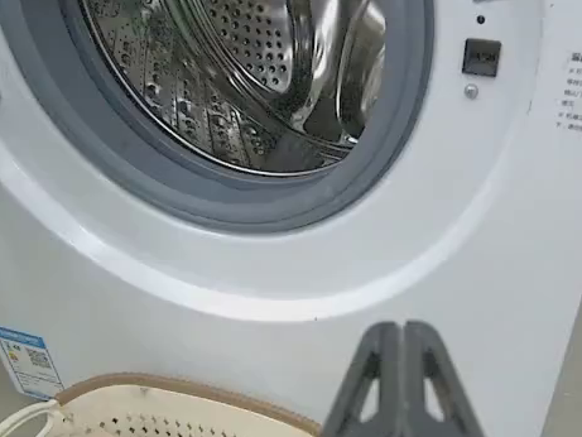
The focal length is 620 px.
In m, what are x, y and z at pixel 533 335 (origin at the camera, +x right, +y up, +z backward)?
(0.189, -0.090, -0.457)

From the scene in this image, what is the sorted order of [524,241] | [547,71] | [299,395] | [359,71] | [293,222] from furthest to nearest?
[359,71]
[299,395]
[293,222]
[524,241]
[547,71]

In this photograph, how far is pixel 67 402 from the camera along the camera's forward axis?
2.024 ft

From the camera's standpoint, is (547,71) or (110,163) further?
(110,163)

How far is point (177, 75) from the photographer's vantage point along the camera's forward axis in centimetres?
88.3

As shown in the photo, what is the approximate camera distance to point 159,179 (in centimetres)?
56.6

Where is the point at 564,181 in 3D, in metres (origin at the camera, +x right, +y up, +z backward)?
(0.178, 0.026, -0.389)

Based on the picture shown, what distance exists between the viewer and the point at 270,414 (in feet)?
1.910

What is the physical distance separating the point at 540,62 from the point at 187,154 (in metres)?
0.357

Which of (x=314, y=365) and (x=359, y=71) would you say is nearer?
(x=314, y=365)

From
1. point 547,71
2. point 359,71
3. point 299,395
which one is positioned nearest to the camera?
point 547,71

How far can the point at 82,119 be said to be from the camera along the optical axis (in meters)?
0.565

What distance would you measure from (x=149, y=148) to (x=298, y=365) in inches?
9.46

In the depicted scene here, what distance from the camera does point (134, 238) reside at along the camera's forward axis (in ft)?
1.978

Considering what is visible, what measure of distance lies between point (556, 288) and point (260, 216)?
0.246 metres

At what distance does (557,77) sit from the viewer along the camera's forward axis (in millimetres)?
364

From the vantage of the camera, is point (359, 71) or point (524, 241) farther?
point (359, 71)

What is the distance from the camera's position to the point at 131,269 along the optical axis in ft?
2.004

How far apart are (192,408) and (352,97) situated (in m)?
0.466

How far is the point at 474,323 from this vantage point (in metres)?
0.473

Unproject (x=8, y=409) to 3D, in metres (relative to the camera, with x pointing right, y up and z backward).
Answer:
(-0.360, -0.247, -0.826)

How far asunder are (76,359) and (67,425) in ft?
0.340

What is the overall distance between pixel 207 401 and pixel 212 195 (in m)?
0.206
